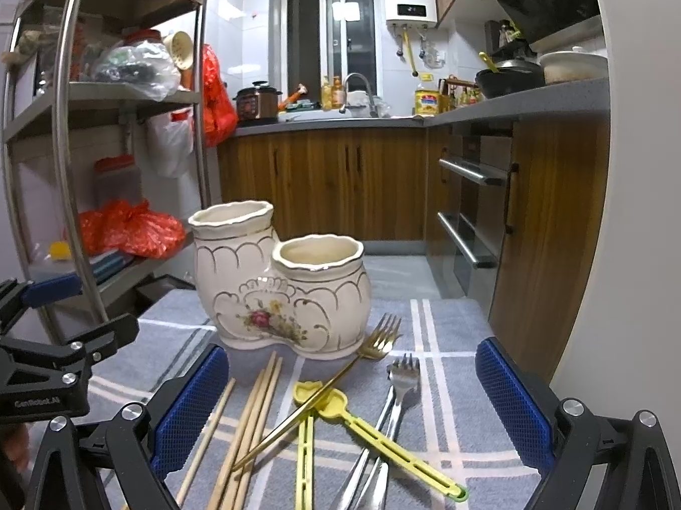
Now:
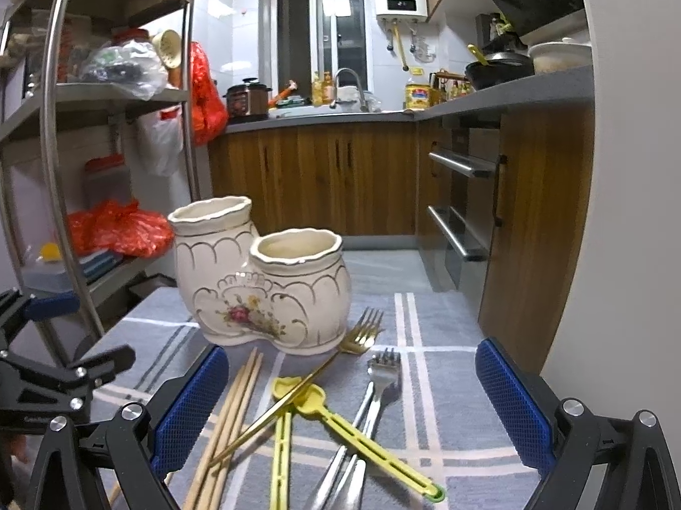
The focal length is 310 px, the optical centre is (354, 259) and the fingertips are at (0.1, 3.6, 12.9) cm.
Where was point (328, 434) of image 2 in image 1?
[350, 437]
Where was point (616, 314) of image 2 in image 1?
[627, 322]
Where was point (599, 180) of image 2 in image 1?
[612, 191]
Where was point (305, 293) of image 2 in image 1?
[328, 299]
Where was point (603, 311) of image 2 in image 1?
[615, 320]
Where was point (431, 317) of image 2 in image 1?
[446, 324]
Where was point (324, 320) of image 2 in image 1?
[345, 326]
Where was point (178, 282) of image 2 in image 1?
[197, 285]
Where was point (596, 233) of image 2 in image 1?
[608, 241]
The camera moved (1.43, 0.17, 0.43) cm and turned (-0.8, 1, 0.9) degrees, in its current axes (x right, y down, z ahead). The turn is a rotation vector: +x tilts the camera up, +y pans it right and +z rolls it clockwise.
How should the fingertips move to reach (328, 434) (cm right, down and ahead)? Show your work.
In image 1: (350, 437)
Lens distortion: too large to triangulate
Depth by eye ≈ 19.2 cm
Right of the camera ≈ -1.8 cm
Down from the camera ≈ 12.3 cm
From the fingertips = (right, down, depth) - fingertips = (-1.8, 12.3, 19.2) - (0.1, 3.6, 12.9) = (-1.9, 8.7, 6.3) cm
Would the fingertips close on that exact spot? no
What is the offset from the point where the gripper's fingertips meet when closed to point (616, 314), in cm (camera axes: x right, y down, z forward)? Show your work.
In image 1: (627, 322)
Lens distortion: too large to triangulate
Depth by eye ≈ 14.9 cm
Right of the camera ≈ 17.5 cm
Down from the camera ≈ 3.7 cm
From the fingertips = (right, down, depth) - fingertips = (17.5, 3.7, 14.9) - (0.1, 3.6, 12.9) = (17.4, 0.1, 2.0) cm
Would the fingertips close on that exact spot? no
